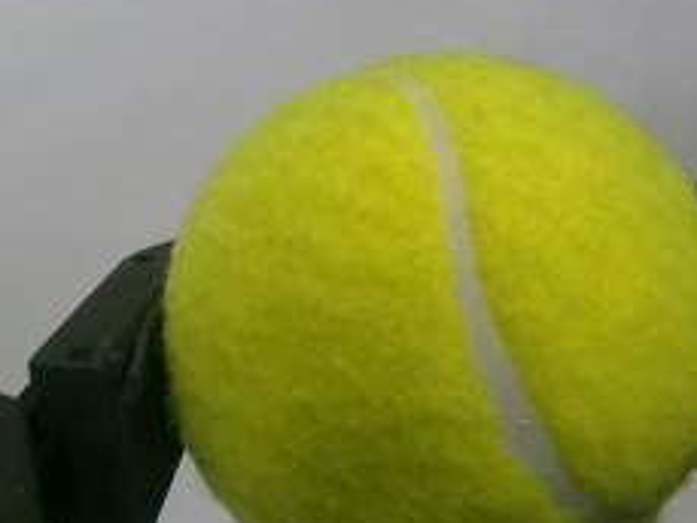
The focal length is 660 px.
<question>Find the distance between pixel (336, 263) and the camera. Give it in cm. Round it.</question>
<answer>6</answer>
<question>Find the distance between pixel (406, 159) and the camera. Give it in cm. Round it.</question>
<answer>6</answer>
<question>Find the distance between pixel (339, 187) and the camera. Give it in cm. Round it.</question>
<answer>6</answer>
<question>Find the distance between pixel (120, 34) and the camera. Give it in cm. Round it.</question>
<answer>29</answer>
<question>Find the distance between pixel (333, 275) and the camera. Give it in cm. Round it.</question>
<answer>6</answer>
<question>Find the distance between pixel (92, 418) and the camera. Give it in cm. Round it.</question>
<answer>7</answer>
<question>Estimate depth: pixel (41, 147). Give it in cm. Round it.</question>
<answer>26</answer>
<question>how far pixel (333, 275) from pixel (92, 418)
Give it in cm. Round it.</question>
<answer>3</answer>
